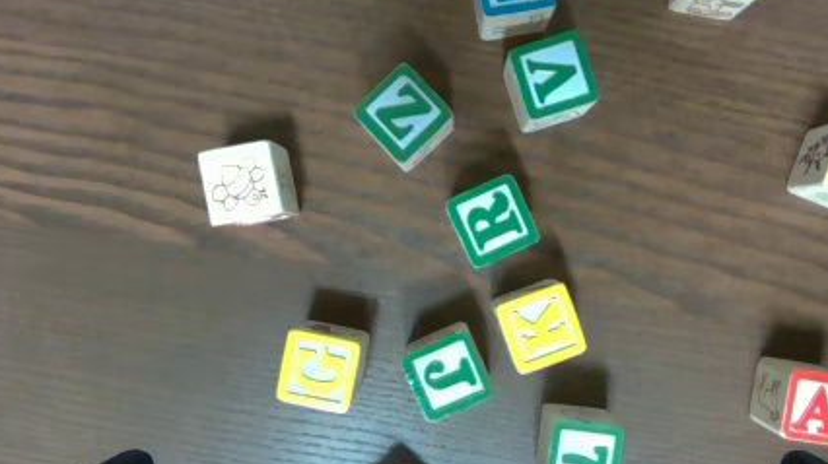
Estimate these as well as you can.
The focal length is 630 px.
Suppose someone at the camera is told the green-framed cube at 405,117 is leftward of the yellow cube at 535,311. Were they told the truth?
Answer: yes
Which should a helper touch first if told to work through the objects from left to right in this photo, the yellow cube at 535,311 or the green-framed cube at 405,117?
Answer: the green-framed cube
